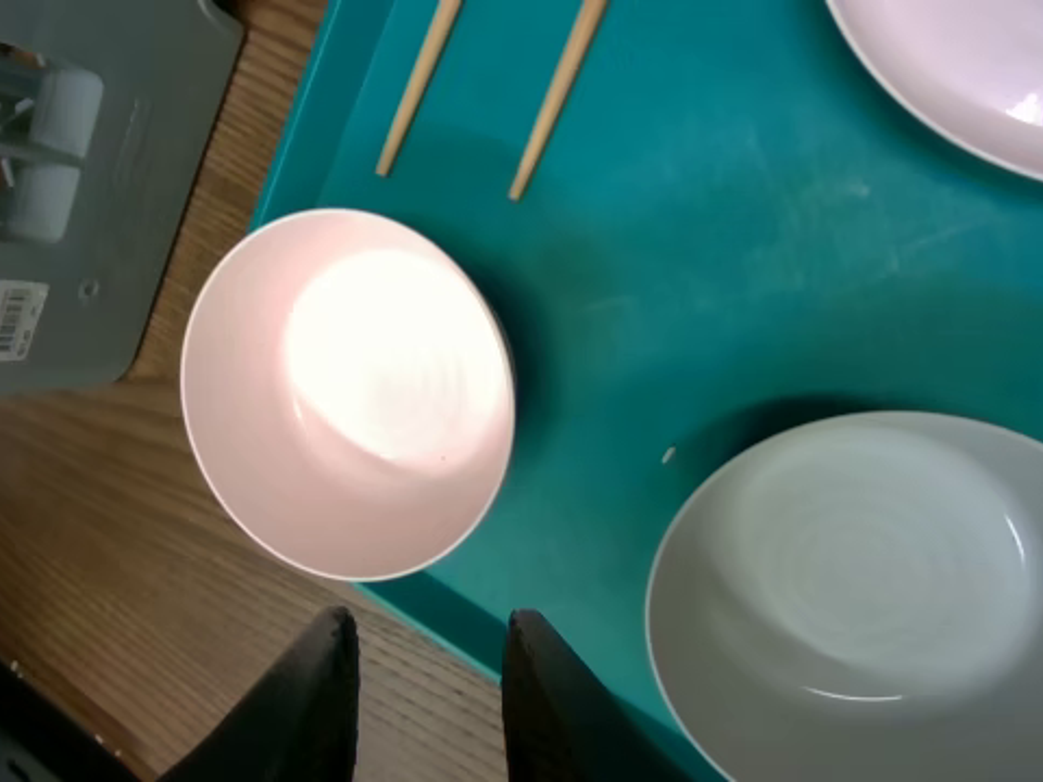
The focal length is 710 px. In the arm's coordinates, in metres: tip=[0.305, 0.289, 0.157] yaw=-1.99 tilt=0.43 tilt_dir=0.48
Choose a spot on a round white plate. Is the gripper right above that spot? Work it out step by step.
Round white plate: at (1004, 68)
Going straight down, the gripper lands at: (585, 419)
Offset right in the picture ≈ 0.105 m
Offset up in the picture ≈ 0.103 m
Picture right, in the arm's axes = (cos(yaw), sin(yaw)) = (cos(-1.99), sin(-1.99)) = (-0.407, -0.913)
Picture up, in the arm's axes = (-sin(yaw), cos(yaw)) = (0.913, -0.407)
Move = offset right · picture right + offset up · picture up = 0.105 · (-0.407, -0.913) + 0.103 · (0.913, -0.407) = (0.051, -0.138) m
Goal = tip + move = (0.305, 0.289) + (0.051, -0.138) = (0.356, 0.151) m
Length of the move = √(0.051² + (-0.138)²) = 0.147 m
Lined up (within 0.02 m)? 0.147 ≥ 0.02, so no
